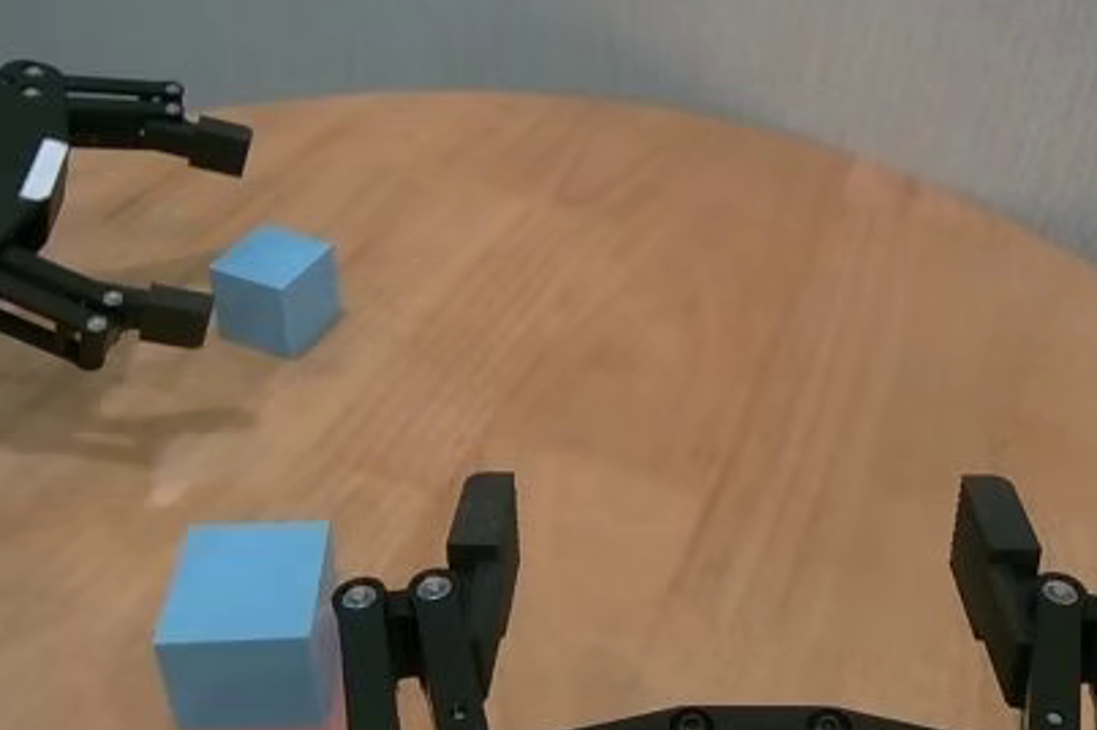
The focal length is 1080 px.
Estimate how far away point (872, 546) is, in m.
0.317
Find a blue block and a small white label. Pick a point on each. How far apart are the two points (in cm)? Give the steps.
Blue block: at (246, 649), depth ≈ 20.9 cm
Small white label: at (53, 153), depth ≈ 32.0 cm
Difference in the image plane ≈ 14.5 cm
Depth difference = 32.0 - 20.9 = 11.1 cm
Straight-line distance = √(difference in the image plane² + depth difference²) = √(14.5² + 11.1²) = 18.3 cm
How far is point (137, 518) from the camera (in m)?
0.304
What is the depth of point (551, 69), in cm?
61.4
